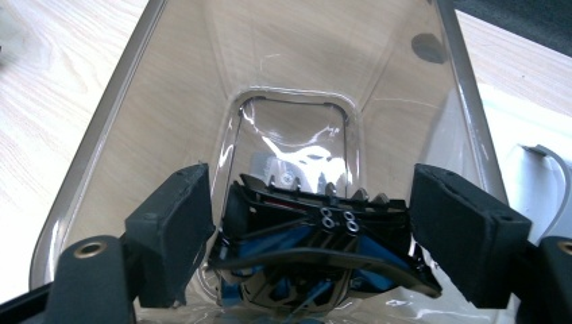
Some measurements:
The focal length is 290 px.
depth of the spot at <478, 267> Around 6.6 centimeters.
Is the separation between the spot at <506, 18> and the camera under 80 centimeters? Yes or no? No.
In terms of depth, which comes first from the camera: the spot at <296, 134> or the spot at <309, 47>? The spot at <296, 134>.
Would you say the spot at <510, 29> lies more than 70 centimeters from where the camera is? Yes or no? Yes.
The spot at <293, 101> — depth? Around 29.0 centimeters.
